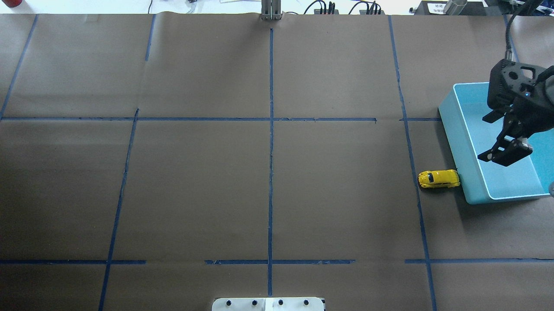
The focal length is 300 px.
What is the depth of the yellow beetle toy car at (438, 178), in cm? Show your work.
Real span ~ 10.5 cm
Opposite edges: (418, 179), (458, 177)
Span in the image = sqrt((458 - 418)**2 + (179 - 177)**2) = 40 px
Depth = focal length * real span / span in the image = 300 * 10.5 / 40 = 78.8 cm
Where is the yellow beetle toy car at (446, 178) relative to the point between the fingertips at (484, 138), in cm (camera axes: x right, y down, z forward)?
2.3, 9.5, 18.1
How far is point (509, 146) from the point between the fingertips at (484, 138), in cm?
10.5
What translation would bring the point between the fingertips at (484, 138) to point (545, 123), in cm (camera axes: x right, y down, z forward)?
-0.2, -1.5, -14.1
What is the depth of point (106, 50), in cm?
98.0
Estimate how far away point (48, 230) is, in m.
0.78
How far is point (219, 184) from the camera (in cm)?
82.6
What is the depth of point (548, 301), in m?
0.73
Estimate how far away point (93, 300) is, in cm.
71.7
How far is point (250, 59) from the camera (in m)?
0.98
